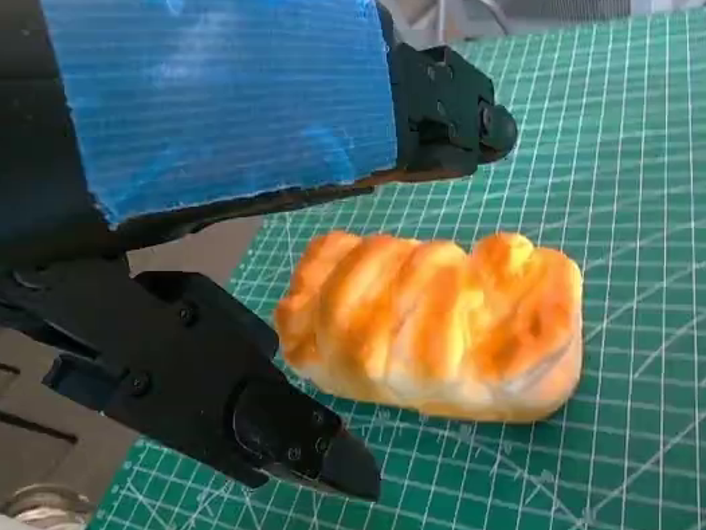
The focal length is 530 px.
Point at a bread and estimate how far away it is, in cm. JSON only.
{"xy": [428, 326], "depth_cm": 17.0}
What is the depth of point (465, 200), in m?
0.262
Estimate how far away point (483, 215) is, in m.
0.251
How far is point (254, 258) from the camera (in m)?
0.285
